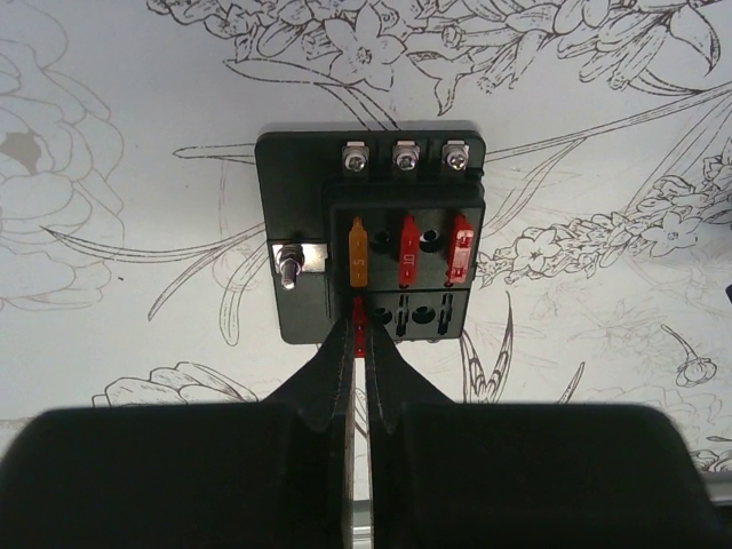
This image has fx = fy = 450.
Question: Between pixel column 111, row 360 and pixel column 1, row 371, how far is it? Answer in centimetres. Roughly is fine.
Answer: 5

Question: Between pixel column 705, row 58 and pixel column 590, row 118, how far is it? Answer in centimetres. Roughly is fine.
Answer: 3

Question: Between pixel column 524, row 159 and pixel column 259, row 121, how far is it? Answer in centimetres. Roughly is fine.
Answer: 8

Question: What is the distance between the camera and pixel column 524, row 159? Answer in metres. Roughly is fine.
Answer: 0.15

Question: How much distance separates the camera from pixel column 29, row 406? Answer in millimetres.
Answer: 204

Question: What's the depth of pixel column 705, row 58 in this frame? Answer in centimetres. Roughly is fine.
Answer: 13

